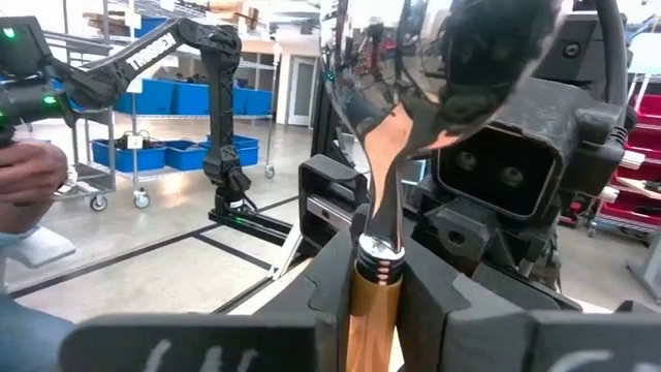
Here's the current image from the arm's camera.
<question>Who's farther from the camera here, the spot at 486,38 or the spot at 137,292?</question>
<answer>spot at 137,292</answer>
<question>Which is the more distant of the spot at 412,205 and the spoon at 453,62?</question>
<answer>spot at 412,205</answer>
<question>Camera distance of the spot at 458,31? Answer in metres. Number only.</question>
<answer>0.064</answer>
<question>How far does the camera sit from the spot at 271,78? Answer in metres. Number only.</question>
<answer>4.550</answer>
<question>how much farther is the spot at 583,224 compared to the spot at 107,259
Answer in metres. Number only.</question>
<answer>1.576</answer>
